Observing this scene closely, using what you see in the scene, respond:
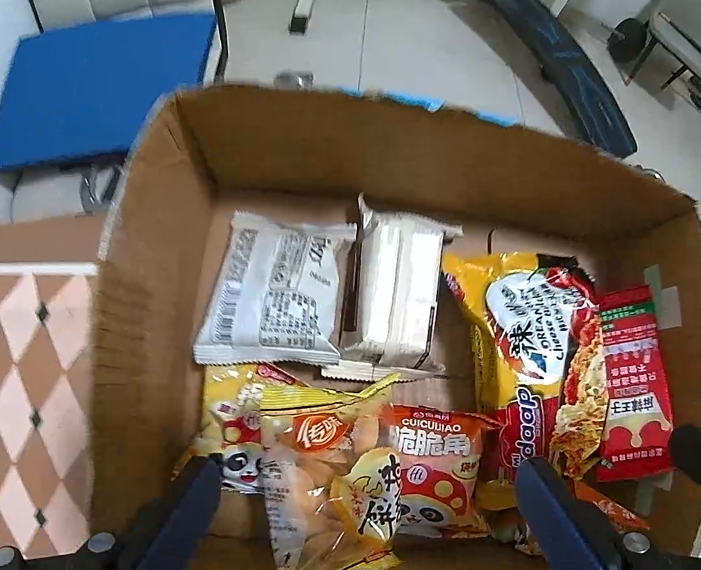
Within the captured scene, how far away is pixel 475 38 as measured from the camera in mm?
1330

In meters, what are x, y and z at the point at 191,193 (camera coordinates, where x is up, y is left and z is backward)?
(0.057, 0.095, -0.222)

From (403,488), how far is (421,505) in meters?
0.01

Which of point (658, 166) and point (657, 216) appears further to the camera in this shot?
point (658, 166)

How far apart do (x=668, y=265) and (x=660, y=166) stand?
1640 mm

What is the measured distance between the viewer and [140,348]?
17.5 cm

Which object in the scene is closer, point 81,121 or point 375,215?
point 375,215

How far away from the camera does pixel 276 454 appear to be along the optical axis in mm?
179

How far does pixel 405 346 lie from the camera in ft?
0.75

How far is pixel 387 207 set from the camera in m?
0.28

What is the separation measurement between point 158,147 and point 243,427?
0.15 metres

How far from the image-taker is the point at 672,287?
0.21m

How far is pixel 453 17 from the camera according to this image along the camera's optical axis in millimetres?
1354

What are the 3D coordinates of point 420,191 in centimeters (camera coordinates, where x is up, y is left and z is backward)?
(6.2, -4.5, -25.5)

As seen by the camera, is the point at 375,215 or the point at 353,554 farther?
the point at 375,215

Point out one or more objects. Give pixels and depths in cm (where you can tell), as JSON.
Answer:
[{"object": "orange packet", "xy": [438, 471], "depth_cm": 19.4}, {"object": "yellow see-through biscuit packet", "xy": [328, 490]}, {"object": "open cardboard box", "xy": [158, 296], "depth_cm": 19.4}]

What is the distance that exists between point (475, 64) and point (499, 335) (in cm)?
142.8

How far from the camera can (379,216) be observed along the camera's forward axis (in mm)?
252
